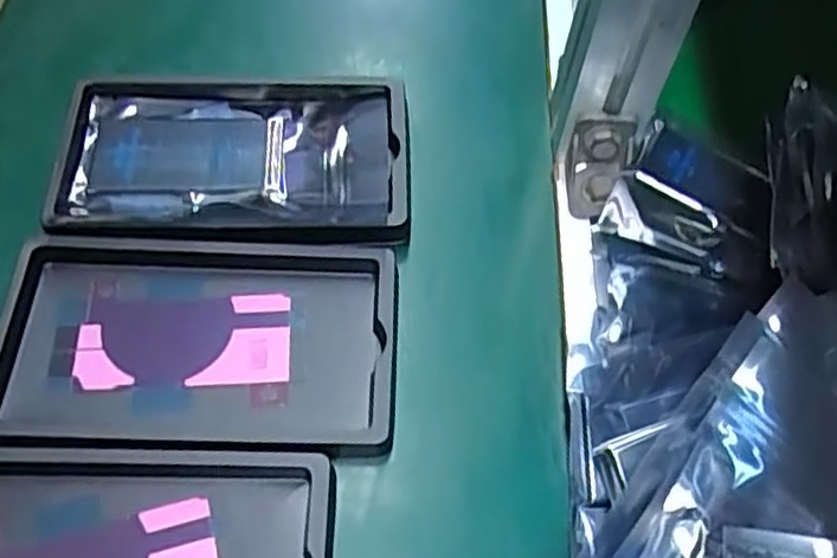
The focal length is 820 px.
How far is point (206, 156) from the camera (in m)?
0.369
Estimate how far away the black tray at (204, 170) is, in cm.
37.7
